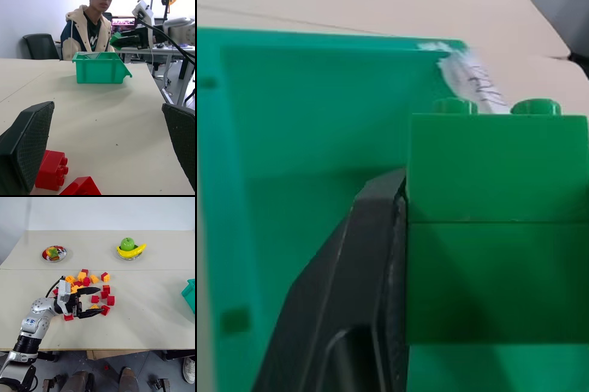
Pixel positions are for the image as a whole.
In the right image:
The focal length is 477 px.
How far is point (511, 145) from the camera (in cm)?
8.4
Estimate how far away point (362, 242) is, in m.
0.068
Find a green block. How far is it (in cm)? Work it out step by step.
Pixel: (501, 219)
Endpoints: (499, 116), (499, 221)
Size in pixels = 221 - 116 = 105 px
True size ≈ 1.9 cm
Distance = focal length × true size / size in pixels = 477 × 1.9 / 105 = 8.6 cm
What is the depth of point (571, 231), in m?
0.080
